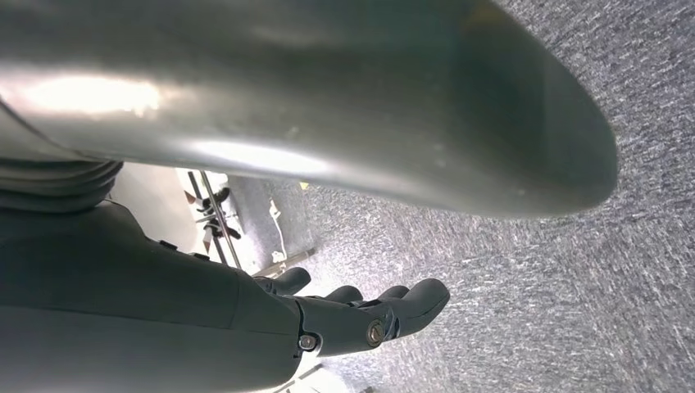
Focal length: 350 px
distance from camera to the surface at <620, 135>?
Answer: 0.54 m
